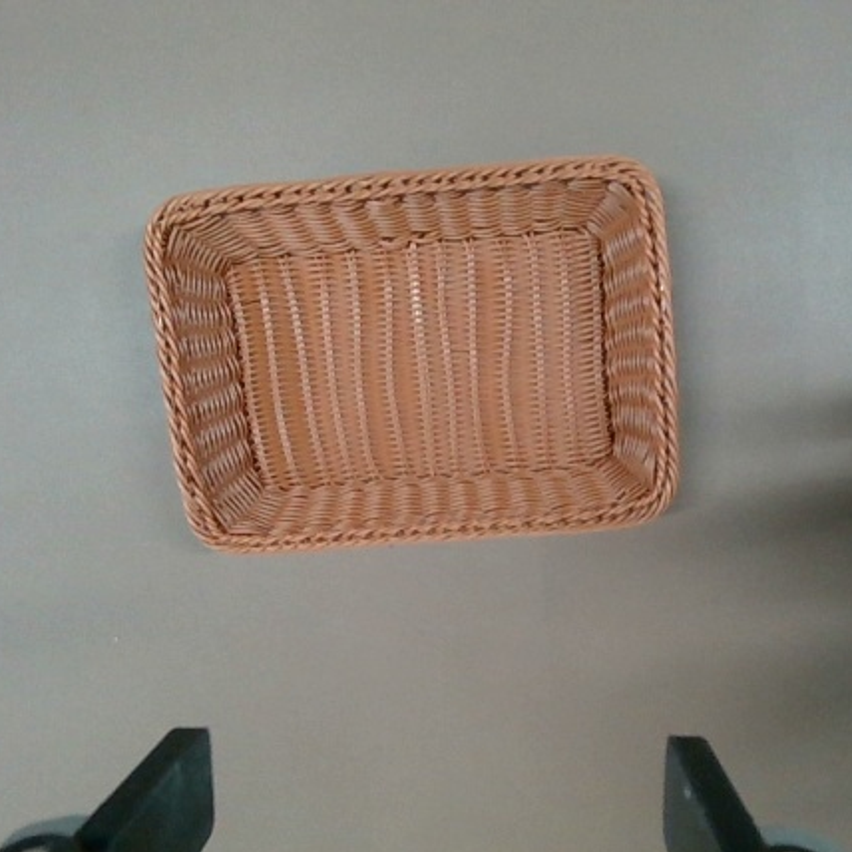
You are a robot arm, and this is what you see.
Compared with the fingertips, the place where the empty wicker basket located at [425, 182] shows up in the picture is higher.
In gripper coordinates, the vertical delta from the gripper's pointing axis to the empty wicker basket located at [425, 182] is 23.0 cm up.
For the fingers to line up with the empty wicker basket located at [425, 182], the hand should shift 3.1 cm left.
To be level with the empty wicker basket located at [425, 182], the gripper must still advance 35.7 cm.
